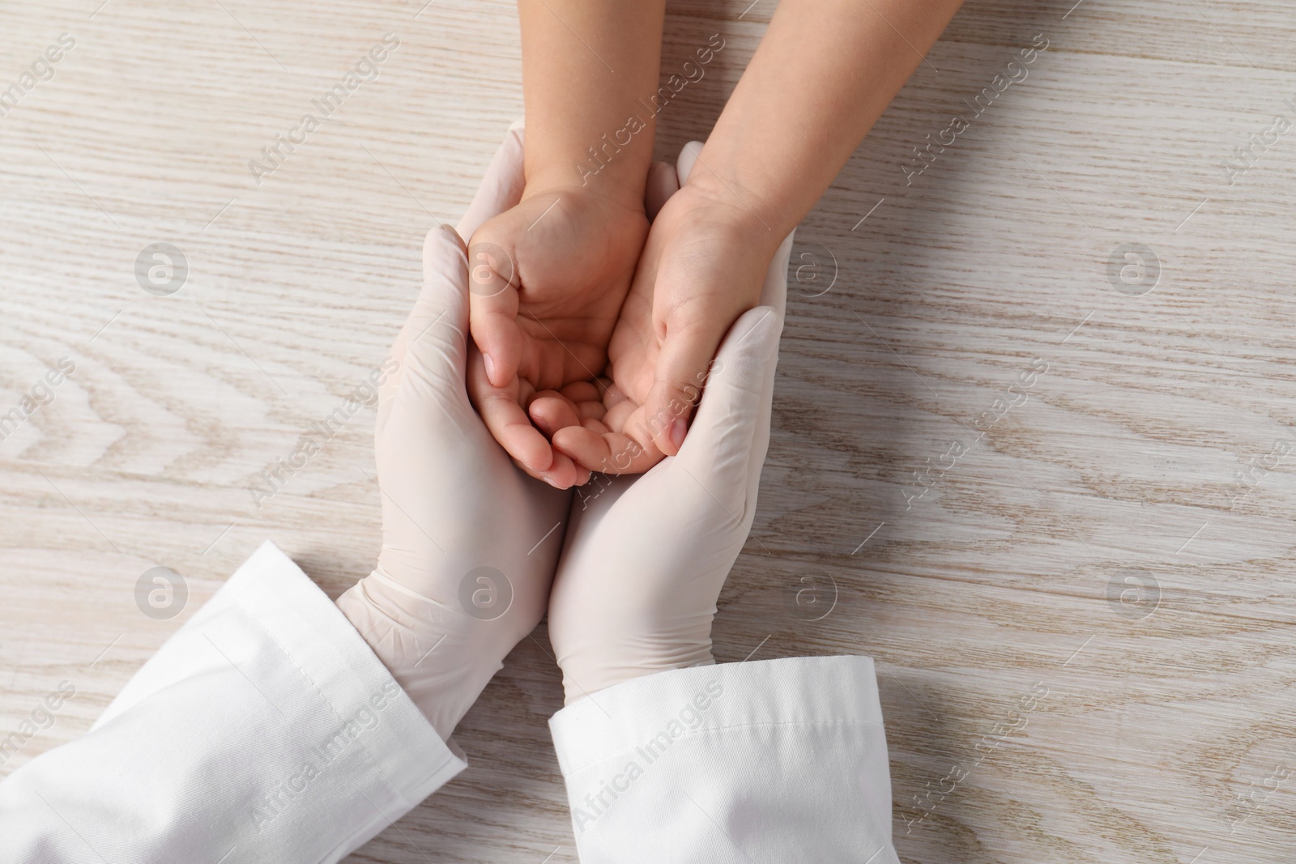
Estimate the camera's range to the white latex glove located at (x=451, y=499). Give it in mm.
376 millimeters
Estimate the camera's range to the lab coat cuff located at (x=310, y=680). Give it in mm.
371 millimeters
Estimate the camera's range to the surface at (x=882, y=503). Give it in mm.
416 millimeters
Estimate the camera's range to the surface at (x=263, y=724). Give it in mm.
363 millimeters
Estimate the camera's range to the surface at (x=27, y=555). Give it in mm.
424 millimeters
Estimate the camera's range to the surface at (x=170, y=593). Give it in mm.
421 millimeters
